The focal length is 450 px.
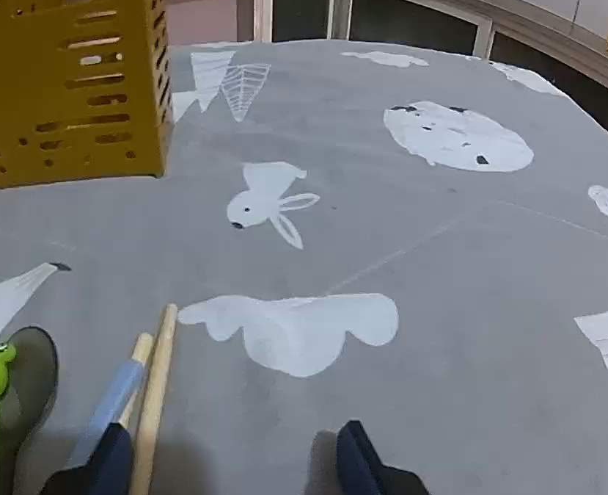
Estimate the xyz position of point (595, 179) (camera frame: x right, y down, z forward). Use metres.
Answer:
(0.221, -0.058, 0.287)

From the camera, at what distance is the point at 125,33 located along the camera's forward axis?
177 millimetres

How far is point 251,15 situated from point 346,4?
336 millimetres

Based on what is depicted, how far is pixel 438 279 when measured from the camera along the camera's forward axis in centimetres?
18.5

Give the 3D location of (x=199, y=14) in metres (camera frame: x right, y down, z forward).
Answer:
(-0.265, -0.670, 1.139)

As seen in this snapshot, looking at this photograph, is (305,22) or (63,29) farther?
(305,22)

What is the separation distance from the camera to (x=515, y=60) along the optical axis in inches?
41.00

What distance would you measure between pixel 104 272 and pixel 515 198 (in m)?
0.220

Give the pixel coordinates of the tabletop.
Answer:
(378, 417)

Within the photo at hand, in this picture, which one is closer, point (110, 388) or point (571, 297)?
point (110, 388)

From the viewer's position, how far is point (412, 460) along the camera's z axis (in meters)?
0.124

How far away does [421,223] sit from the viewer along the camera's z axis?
0.211 meters

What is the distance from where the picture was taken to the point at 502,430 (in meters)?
0.134

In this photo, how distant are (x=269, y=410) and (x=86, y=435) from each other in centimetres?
5.7

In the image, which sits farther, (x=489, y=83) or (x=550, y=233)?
(x=489, y=83)

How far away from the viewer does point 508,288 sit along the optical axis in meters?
0.186

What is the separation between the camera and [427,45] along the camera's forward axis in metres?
1.217

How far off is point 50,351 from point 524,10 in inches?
55.37
